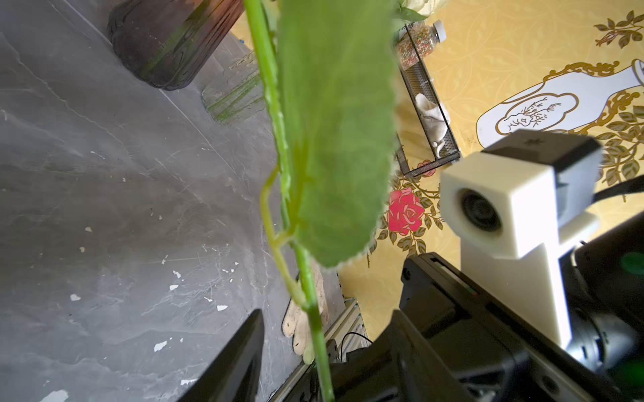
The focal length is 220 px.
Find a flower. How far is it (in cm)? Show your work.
Location: (406, 208)
Endpoints: (404, 235), (408, 188)
Span in pixels = √((408 − 404)² + (235 − 188)²) = 47 px
Physical span ≈ 13.1 cm
Depth = focal length × physical span ÷ span in pixels = 220 × 13.1 ÷ 47 = 61.3 cm
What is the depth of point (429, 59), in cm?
65.4
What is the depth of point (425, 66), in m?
0.608
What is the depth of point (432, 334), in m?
0.112
